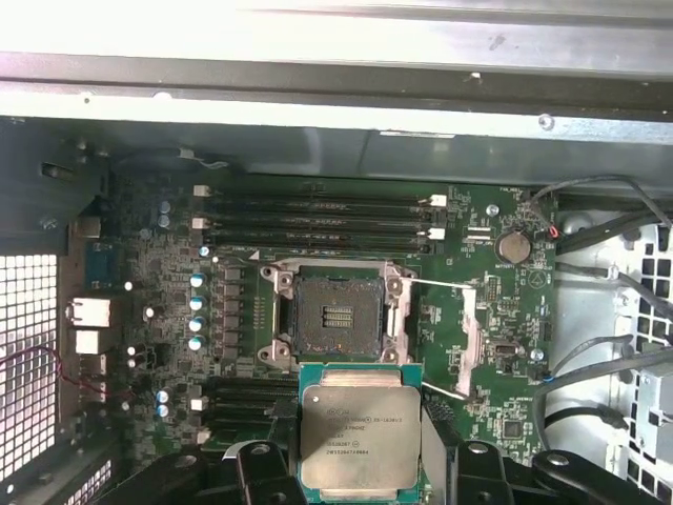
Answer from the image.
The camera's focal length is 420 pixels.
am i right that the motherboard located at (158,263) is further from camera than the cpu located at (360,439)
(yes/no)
yes
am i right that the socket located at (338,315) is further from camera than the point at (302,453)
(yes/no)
yes
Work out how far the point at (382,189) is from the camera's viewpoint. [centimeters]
27.4
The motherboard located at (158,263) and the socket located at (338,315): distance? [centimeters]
12.5
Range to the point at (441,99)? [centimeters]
12.6
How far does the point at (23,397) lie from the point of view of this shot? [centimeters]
21.6
